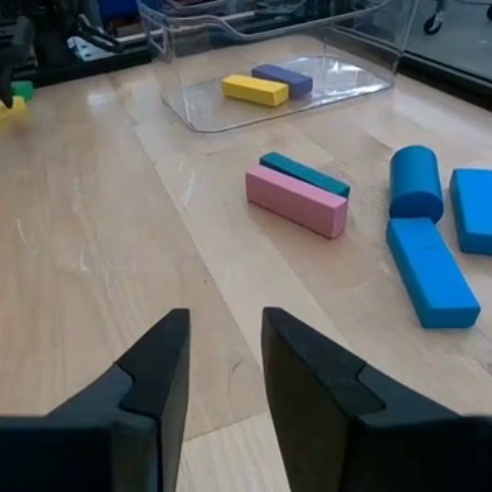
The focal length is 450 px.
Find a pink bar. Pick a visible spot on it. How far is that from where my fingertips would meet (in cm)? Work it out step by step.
Where the fingertips would meet: at (227, 323), depth ~ 10.9 cm
Pink bar: at (297, 200), depth ~ 29.2 cm
Forward = object depth - fingertip depth = 29.2 - 10.9 = 18.3 cm
Right of the fingertips ~ 6.3 cm
Down from the fingertips ~ -5.0 cm
Distance = sqrt(forward**2 + right**2 + down**2) = sqrt(18.3**2 + 6.3**2 + (-5.0)**2) = 20.0 cm
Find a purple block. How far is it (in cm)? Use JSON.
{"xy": [269, 73], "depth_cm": 41.7}
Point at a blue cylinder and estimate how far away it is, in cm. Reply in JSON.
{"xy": [416, 183], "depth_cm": 27.2}
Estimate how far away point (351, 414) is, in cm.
6.0
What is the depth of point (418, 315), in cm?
22.6
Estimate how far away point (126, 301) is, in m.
0.265
